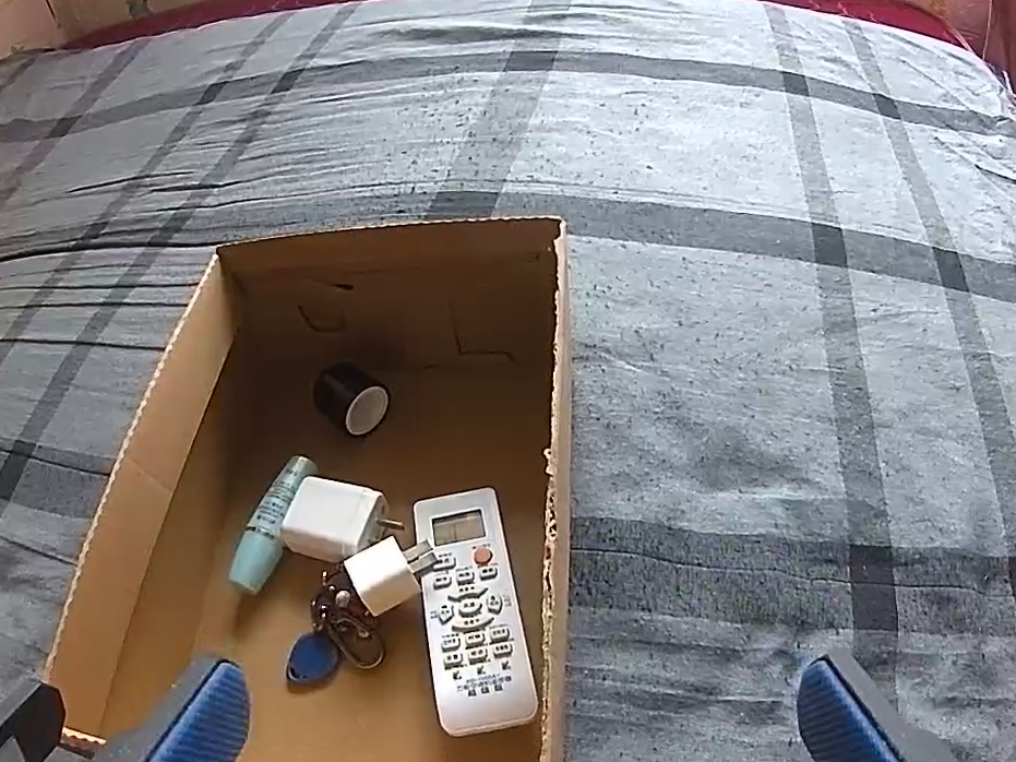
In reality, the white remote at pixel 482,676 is 4.6 cm wide.
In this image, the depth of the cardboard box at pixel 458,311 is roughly 40.9 cm.
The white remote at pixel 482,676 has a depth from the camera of 30.5 cm.
